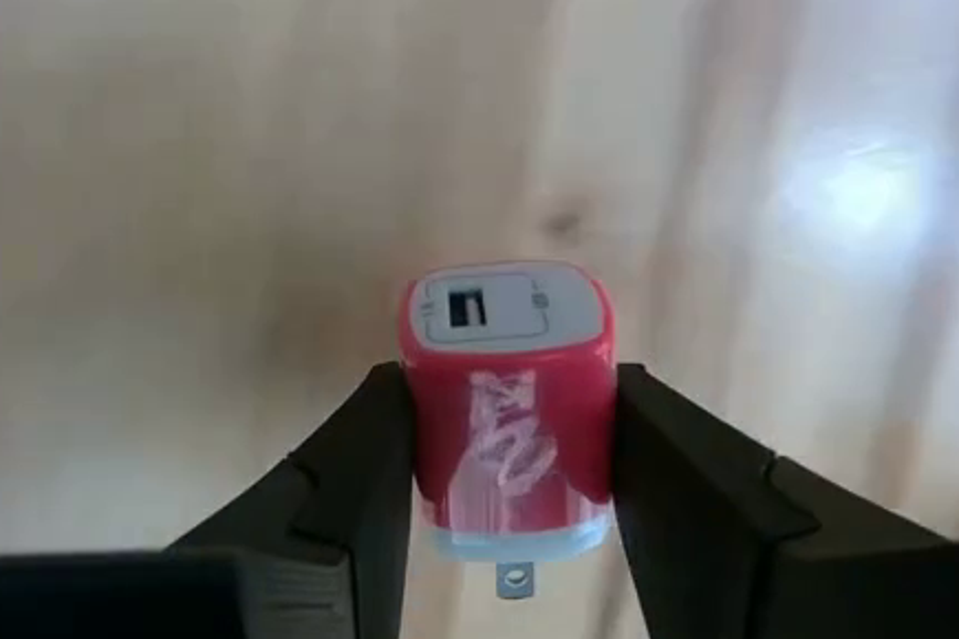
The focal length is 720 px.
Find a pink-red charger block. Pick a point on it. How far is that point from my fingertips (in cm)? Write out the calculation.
Where the fingertips would meet: pixel (525, 404), depth ≈ 10.9 cm
Pink-red charger block: pixel (505, 410), depth ≈ 9.1 cm
Ahead = object depth - fingertip depth = 9.1 - 10.9 = -1.8 cm
Right of the fingertips ≈ -0.4 cm
Down from the fingertips ≈ -0.2 cm
Distance = sqrt(ahead^2 + right^2 + down^2) = sqrt((-1.8)^2 + (-0.4)^2 + (-0.2)^2) = 1.9 cm
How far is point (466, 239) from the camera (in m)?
0.126
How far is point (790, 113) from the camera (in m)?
0.148
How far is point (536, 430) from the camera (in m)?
0.092
